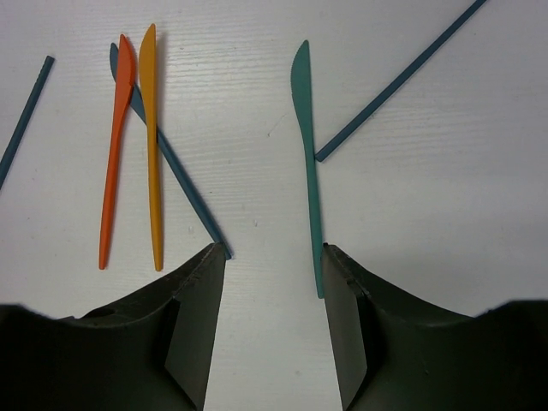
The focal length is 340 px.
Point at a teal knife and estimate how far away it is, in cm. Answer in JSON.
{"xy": [310, 163], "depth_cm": 24.7}
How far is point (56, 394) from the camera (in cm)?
4.3
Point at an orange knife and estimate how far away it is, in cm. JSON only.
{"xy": [152, 145], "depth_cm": 25.7}
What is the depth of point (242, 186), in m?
0.259
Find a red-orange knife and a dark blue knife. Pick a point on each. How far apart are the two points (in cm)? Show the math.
Red-orange knife: at (114, 154), depth ~ 26.4 cm
Dark blue knife: at (171, 163), depth ~ 25.9 cm
Offset in the image plane ~ 4.8 cm
Depth offset = 26.4 - 25.9 = 0.5 cm
Distance = sqrt(offset in the image plane**2 + depth offset**2) = sqrt(4.8**2 + 0.5**2) = 4.8 cm
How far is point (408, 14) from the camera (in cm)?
22.2
